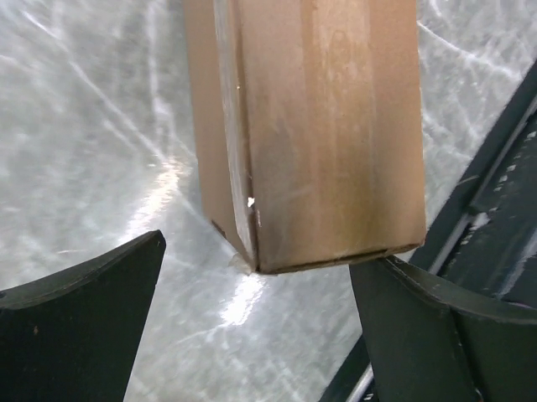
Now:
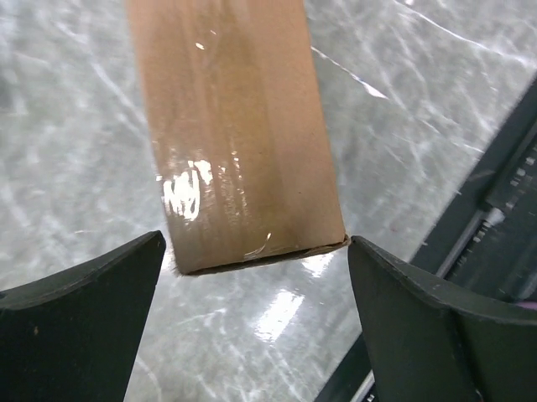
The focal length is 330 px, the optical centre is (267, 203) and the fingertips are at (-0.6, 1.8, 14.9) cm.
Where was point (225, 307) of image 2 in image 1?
[227, 322]
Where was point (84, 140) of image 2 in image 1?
[63, 150]
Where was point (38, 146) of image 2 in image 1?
[8, 158]
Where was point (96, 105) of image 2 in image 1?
[76, 110]
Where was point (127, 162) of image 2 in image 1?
[115, 173]
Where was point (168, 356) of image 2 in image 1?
[169, 375]
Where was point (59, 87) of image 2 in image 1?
[30, 89]
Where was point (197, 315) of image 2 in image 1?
[198, 331]
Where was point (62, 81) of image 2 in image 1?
[34, 82]
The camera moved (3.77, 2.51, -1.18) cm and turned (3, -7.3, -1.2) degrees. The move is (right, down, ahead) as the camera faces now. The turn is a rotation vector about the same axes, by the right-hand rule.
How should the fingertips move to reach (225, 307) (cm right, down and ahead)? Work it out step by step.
Match in image 1: (227, 322)
Lens distortion: small
With the camera's turn undone = (227, 322) rotated by (-3, 7.3, 1.2) degrees = (266, 340)
Disparity in x = 266 − 225 = 41 px
Pixels from centre = 266 − 267 = -1 px
Depth = (focal length × move right − pixels from centre × move ahead) / disparity = (330 × 3.77 − (-1) × (-1.18)) / 41 = (1244.1 − 1.18) / 41 = 1242.92 / 41 = 30.3 cm
Right of the camera ≈ -3.9 cm
Down from the camera ≈ 9.7 cm
From the fingertips = (right, down, depth) − fingertips = (-3.9, 9.7, 30.3) − (-0.6, 1.8, 14.9) = (-3.3, 7.9, 15.4) cm
Between the fingers? no
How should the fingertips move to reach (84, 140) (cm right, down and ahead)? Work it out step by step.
Match in image 1: (63, 150)
Lens distortion: small
With the camera's turn undone = (63, 150) rotated by (-3, 7.3, 1.2) degrees = (119, 167)
Disparity in x = 119 − 84 = 35 px
Pixels from centre = 119 − 267 = -148 px
Depth = (focal length × move right − pixels from centre × move ahead) / disparity = (330 × 3.77 − (-148) × (-1.18)) / 35 = (1244.1 − 174.64) / 35 = 1069.46 / 35 = 30.6 cm
Right of the camera ≈ -17.2 cm
Down from the camera ≈ -6.0 cm
From the fingertips = (right, down, depth) − fingertips = (-17.2, -6.0, 30.6) − (-0.6, 1.8, 14.9) = (-16.6, -7.8, 15.7) cm
Between the fingers? no
